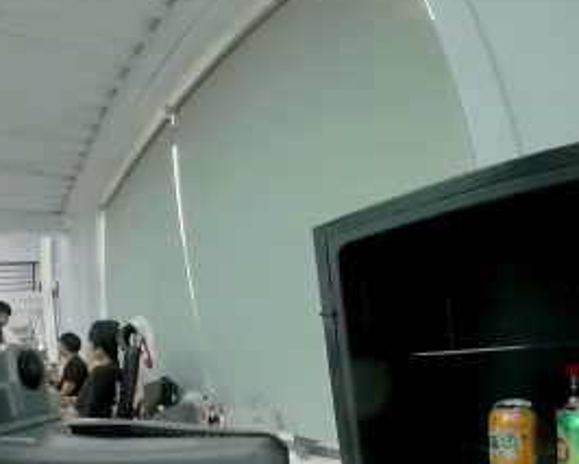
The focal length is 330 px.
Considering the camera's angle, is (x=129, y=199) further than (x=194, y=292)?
Yes

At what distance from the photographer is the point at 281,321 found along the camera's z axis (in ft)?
4.243

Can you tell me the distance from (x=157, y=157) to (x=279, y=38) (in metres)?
1.286

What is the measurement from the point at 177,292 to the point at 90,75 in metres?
1.725

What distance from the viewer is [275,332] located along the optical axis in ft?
4.306

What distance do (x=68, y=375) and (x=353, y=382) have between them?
3229 millimetres

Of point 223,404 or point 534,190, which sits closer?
point 534,190

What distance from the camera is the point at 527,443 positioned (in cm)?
27.4

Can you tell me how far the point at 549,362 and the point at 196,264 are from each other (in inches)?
67.83

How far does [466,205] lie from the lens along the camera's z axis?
0.277m

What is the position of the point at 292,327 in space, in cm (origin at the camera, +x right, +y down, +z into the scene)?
(0.7, 36.6, 124.3)

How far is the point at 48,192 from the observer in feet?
11.434

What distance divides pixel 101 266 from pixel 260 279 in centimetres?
263.1

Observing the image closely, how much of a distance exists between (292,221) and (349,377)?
99.6 centimetres

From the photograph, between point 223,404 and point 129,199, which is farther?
point 129,199

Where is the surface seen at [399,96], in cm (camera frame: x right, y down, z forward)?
(32.9, -43.9, 102.6)

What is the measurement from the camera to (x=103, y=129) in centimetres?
274.1

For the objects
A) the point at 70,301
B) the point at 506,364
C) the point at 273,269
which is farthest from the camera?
the point at 70,301

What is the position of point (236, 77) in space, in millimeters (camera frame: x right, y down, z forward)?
(-284, -811, 1769)

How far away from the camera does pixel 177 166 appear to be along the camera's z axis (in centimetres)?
214.6

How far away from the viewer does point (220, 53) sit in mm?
1895

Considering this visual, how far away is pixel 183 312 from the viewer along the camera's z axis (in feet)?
6.326

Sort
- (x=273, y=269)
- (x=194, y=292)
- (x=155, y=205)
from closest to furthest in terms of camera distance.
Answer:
(x=273, y=269) → (x=194, y=292) → (x=155, y=205)
